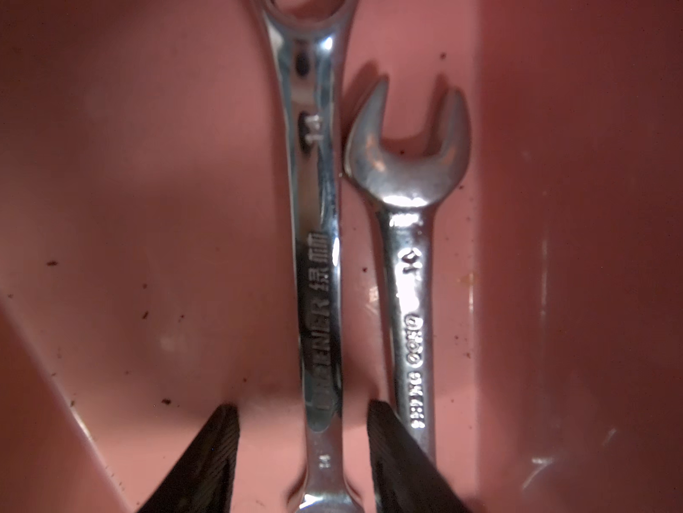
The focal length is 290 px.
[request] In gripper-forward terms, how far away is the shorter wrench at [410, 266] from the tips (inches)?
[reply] 0.2
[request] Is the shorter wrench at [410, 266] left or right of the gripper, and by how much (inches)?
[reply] 1.1 to the right
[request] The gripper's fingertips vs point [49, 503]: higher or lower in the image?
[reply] higher
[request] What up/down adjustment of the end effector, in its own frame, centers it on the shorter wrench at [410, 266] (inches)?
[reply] 2.0 up
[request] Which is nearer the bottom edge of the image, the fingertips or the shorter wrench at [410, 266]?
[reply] the fingertips
